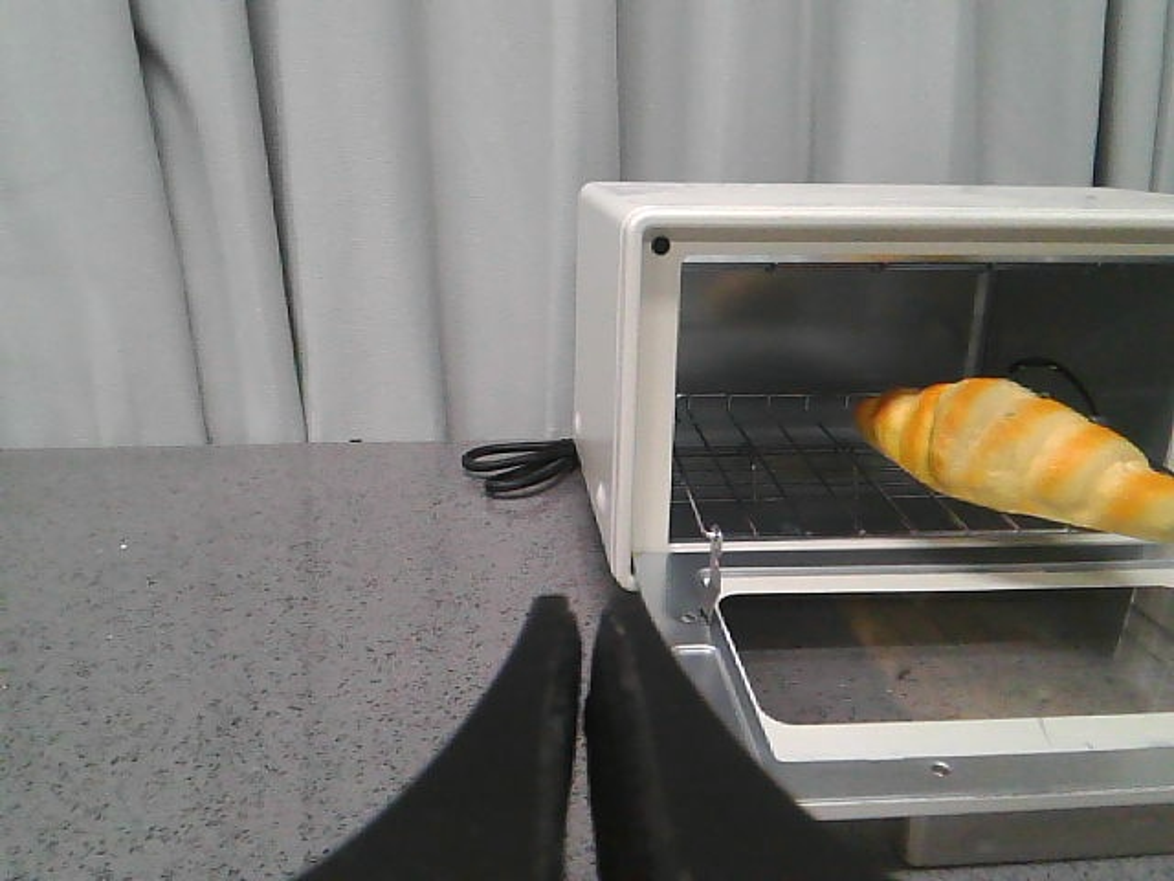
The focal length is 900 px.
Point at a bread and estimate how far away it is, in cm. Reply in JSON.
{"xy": [984, 441], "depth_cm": 40.0}
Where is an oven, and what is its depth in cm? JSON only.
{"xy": [943, 669], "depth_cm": 41.6}
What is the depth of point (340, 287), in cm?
66.3
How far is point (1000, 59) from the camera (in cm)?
68.8
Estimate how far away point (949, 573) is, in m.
0.426
